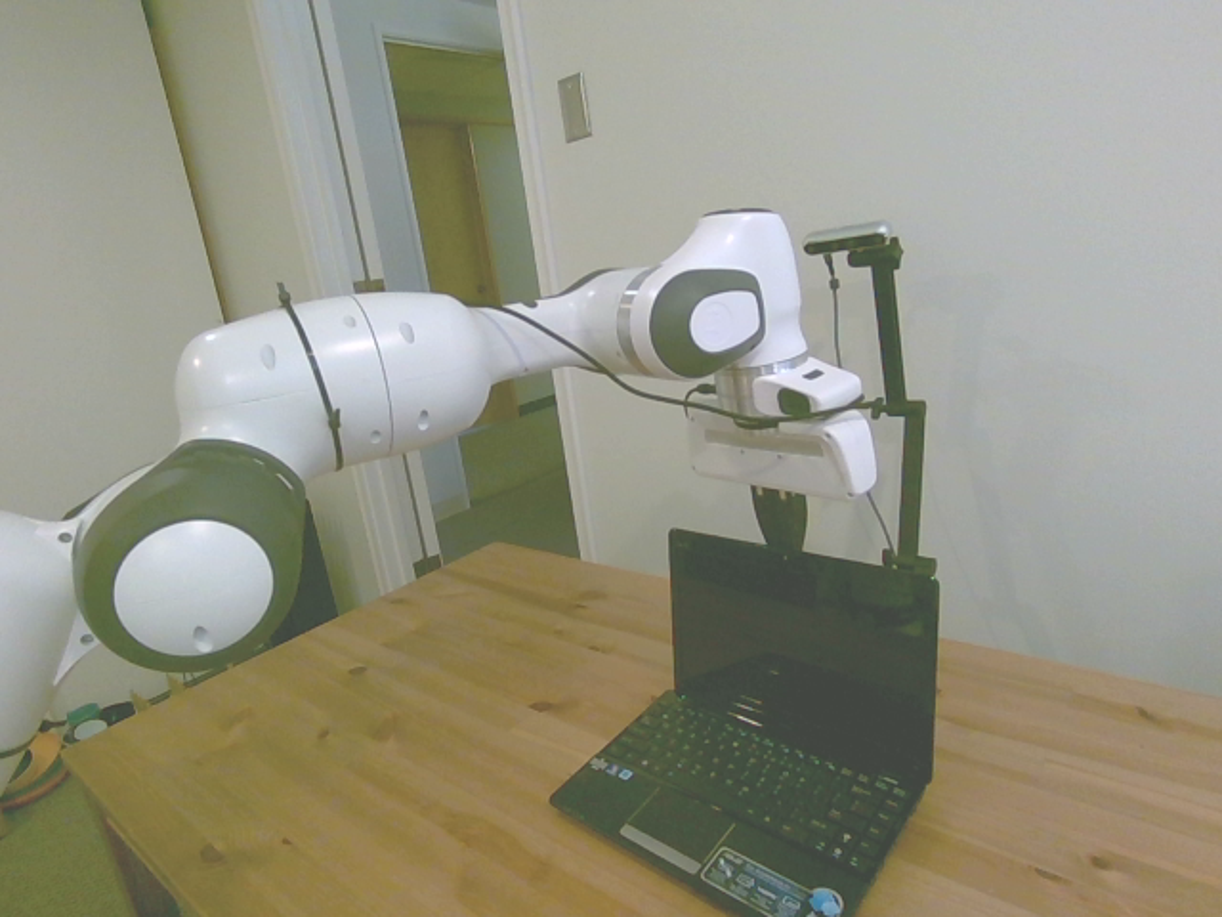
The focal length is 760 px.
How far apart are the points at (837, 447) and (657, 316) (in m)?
0.188
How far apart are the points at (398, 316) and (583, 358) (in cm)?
23.7
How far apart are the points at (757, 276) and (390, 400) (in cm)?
31.1
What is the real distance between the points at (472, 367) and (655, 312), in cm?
16.0
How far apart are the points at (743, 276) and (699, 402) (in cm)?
18.4
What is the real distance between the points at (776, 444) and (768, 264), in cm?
16.1
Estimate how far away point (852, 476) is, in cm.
62.9
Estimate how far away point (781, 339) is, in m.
0.644
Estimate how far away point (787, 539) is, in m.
0.723
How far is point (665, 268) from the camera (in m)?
0.590
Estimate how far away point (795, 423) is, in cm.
64.6
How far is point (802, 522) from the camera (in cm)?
72.5
